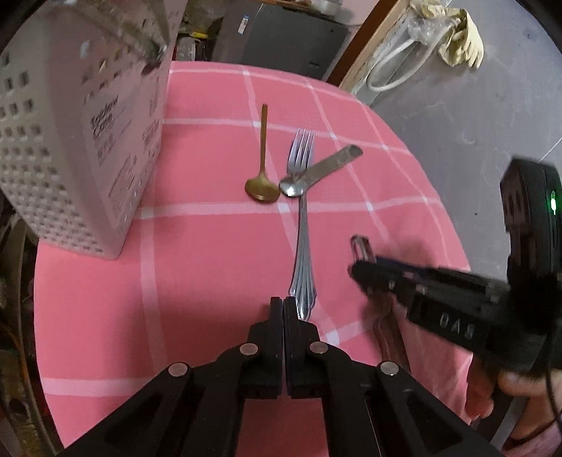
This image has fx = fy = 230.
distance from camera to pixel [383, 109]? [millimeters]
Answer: About 749mm.
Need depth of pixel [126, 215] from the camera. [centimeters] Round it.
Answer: Roughly 12cm.
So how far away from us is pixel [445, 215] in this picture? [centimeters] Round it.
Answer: Roughly 28cm from the viewpoint.
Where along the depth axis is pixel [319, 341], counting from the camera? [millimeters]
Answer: It's 81mm away.
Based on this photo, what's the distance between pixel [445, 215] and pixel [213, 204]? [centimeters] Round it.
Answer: ~32cm
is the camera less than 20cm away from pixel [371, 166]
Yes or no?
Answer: No
